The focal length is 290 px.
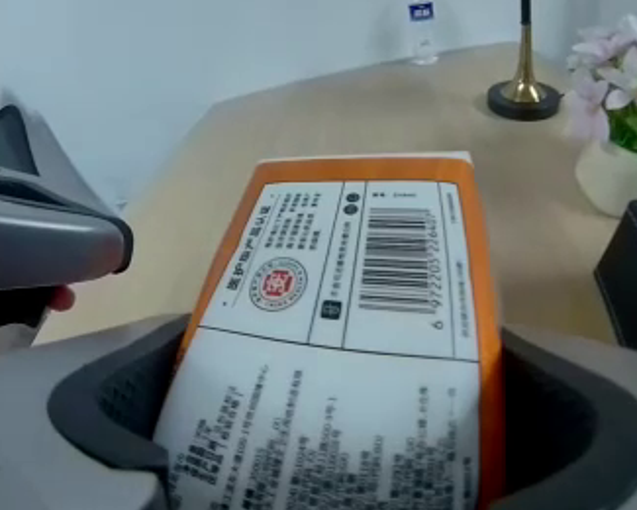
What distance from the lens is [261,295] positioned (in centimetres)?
8.7

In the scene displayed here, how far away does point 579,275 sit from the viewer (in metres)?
0.218

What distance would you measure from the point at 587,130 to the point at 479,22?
25.36 inches

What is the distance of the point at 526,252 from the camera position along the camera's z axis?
0.252m

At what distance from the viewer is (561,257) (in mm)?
234

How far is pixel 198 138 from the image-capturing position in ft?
2.163

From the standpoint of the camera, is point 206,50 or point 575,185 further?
point 206,50

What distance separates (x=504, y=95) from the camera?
388mm

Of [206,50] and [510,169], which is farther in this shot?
[206,50]

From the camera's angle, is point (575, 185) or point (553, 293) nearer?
point (553, 293)

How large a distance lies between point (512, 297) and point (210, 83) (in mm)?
948

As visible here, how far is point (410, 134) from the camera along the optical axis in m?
0.428

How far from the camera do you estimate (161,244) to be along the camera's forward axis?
1.387 feet

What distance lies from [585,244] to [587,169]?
0.290 ft

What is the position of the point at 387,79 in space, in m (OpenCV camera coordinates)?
(0.159, -0.408, 0.599)

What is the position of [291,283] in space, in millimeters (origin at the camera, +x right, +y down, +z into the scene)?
(-8, 8, 87)

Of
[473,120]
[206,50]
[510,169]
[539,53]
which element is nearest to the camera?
[510,169]

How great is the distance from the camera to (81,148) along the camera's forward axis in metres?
1.061

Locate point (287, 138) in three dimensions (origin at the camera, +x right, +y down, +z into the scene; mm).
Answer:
(-63, -219, 532)

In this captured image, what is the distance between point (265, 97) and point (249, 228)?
0.769 m

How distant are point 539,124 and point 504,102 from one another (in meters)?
0.069

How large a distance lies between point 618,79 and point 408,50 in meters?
0.666

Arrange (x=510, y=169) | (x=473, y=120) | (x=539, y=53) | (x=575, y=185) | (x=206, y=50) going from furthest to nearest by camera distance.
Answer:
(x=206, y=50) > (x=539, y=53) > (x=473, y=120) > (x=510, y=169) > (x=575, y=185)
